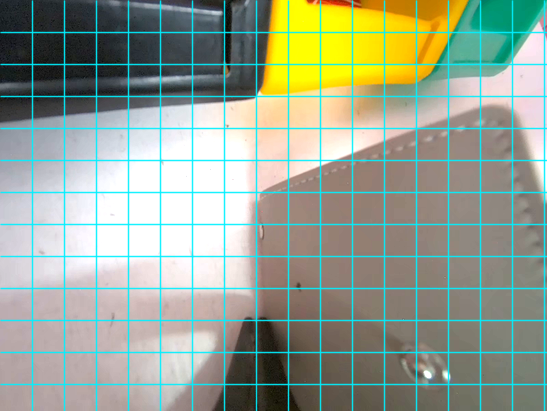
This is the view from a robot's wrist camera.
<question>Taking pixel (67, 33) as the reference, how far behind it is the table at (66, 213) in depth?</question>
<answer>~2 cm.</answer>
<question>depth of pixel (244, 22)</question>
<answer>~7 cm.</answer>
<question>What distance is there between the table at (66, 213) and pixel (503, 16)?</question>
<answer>~29 cm.</answer>
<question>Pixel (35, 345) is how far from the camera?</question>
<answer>~7 cm.</answer>
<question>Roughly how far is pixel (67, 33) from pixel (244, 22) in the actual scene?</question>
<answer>~5 cm.</answer>
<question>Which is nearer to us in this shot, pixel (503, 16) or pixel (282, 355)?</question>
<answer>Pixel (282, 355).</answer>
